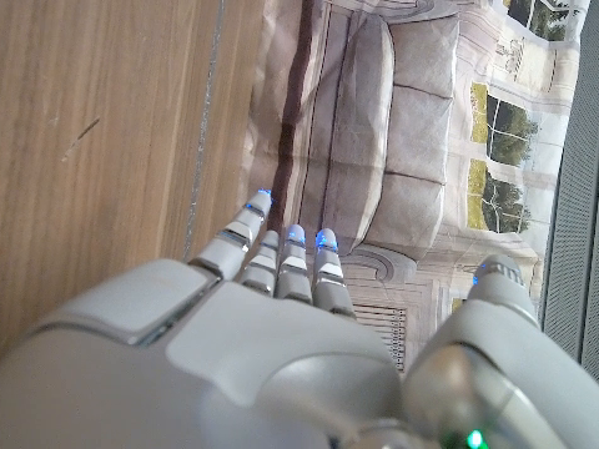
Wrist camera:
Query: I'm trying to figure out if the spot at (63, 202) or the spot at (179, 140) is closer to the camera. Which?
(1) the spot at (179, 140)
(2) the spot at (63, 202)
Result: 2
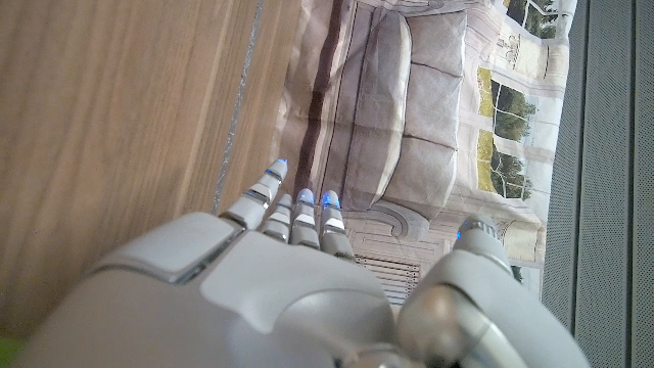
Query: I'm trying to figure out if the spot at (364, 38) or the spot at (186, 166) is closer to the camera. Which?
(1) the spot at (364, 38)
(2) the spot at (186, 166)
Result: 2
